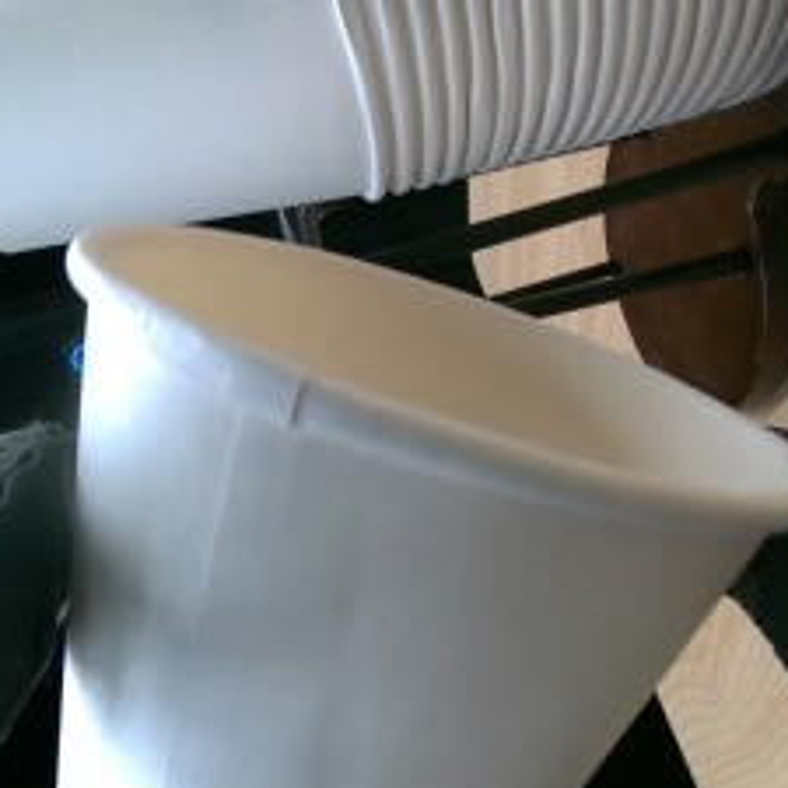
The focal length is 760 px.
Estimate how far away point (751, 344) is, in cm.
21.6
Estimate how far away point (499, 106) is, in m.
0.157
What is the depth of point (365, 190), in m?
0.178
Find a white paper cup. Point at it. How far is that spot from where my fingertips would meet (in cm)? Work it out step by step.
Where the fingertips would meet: at (397, 463), depth ≈ 11.2 cm
White paper cup: at (425, 516), depth ≈ 5.1 cm
Forward = object depth − fingertip depth = 5.1 − 11.2 = -6.1 cm
Right of the fingertips ≈ -0.3 cm
Down from the fingertips ≈ 0.0 cm
Total distance = √(forward² + right² + down²) = √((-6.1)² + (-0.3)² + 0.0²) = 6.1 cm
